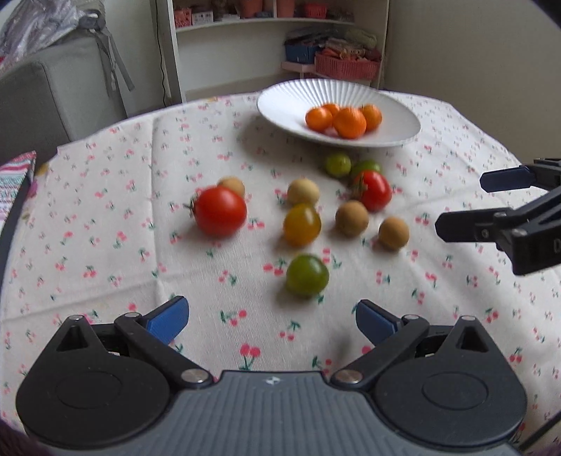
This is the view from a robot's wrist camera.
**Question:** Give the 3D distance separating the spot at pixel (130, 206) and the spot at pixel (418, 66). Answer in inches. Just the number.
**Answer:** 52.6

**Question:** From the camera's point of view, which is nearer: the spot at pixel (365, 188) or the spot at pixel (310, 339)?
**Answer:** spot at pixel (310, 339)

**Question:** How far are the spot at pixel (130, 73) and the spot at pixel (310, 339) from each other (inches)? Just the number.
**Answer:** 49.5

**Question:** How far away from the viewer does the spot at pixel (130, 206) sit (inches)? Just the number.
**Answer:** 9.1

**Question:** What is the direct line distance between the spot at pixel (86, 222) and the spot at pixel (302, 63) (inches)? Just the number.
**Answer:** 51.2

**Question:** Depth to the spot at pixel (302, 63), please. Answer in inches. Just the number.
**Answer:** 43.6

